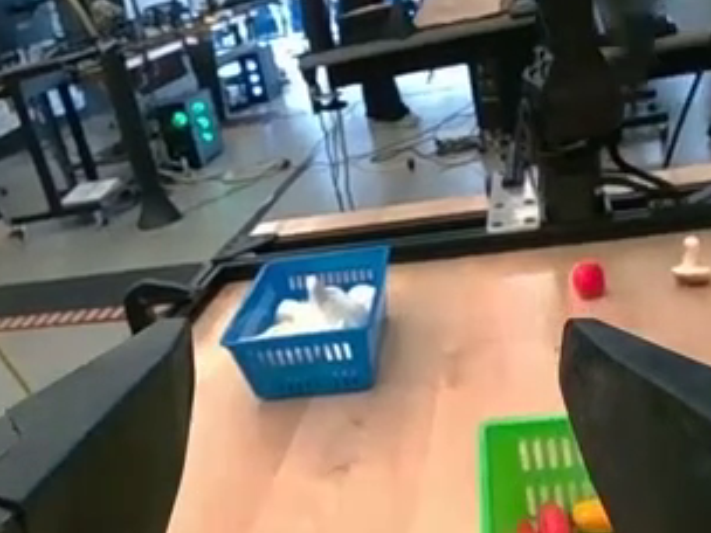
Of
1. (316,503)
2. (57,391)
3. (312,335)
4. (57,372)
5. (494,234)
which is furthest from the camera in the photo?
(57,372)

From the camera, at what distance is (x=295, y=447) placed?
50.9 centimetres

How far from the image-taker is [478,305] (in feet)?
2.119

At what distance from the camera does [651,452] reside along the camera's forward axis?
0.290 feet

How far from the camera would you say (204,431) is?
21.63 inches

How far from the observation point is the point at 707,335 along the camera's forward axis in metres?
0.532

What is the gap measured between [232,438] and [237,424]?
0.053 ft

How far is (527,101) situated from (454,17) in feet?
2.204

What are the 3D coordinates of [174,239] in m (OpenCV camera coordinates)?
(-0.924, -0.137, 3.815)

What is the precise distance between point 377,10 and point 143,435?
4.335ft

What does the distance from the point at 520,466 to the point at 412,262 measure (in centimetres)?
37.3

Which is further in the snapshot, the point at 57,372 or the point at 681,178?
the point at 57,372

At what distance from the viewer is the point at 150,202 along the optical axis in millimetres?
4052

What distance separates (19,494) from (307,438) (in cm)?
46.8

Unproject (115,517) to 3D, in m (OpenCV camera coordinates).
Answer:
(-0.025, 0.026, 0.077)

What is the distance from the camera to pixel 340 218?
2.942ft

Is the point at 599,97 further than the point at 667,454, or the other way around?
the point at 599,97

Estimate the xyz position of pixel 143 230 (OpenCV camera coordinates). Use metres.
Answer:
(-1.153, -0.197, 4.066)

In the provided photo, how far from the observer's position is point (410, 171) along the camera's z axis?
3.917m

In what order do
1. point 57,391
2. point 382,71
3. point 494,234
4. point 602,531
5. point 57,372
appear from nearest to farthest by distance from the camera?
1. point 57,391
2. point 602,531
3. point 494,234
4. point 382,71
5. point 57,372

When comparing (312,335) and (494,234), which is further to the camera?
(494,234)

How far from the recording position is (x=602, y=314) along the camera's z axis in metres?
0.587

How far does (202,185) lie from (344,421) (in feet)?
13.971
